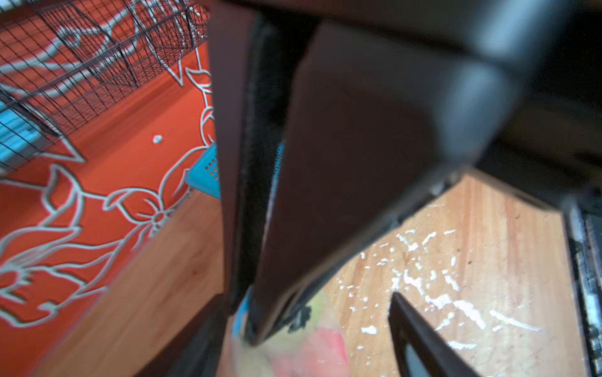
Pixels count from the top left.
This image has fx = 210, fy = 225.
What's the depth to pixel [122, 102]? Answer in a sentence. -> The depth of pixel [122, 102] is 41.3 centimeters.
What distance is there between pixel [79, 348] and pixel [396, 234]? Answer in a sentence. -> distance from pixel [79, 348] to pixel [396, 234] is roughly 58.6 centimeters
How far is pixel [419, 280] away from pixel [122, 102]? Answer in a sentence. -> The vector from pixel [419, 280] to pixel [122, 102] has a length of 60.6 centimeters.
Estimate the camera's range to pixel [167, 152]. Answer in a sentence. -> Looking through the camera, pixel [167, 152] is about 50.9 centimeters away.
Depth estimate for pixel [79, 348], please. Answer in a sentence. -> The range from the camera to pixel [79, 348] is 38.9 centimeters.
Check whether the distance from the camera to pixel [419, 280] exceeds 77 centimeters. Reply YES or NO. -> NO
